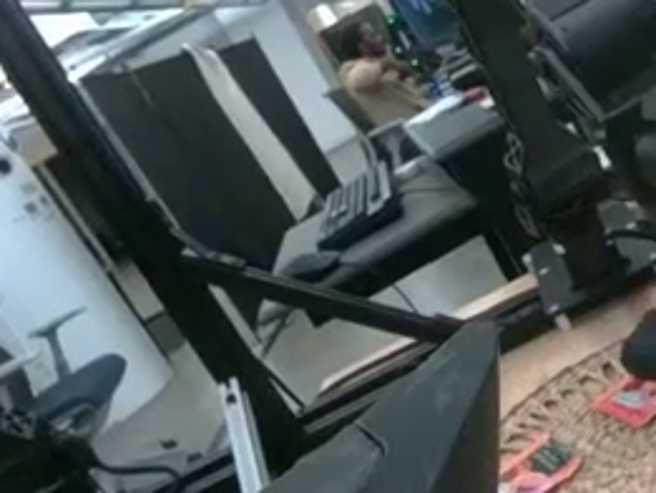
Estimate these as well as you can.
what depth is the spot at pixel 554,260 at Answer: approx. 82.2 cm
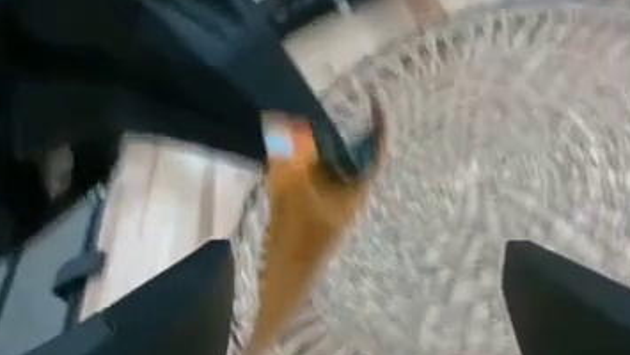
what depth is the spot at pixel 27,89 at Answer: approx. 13.8 cm
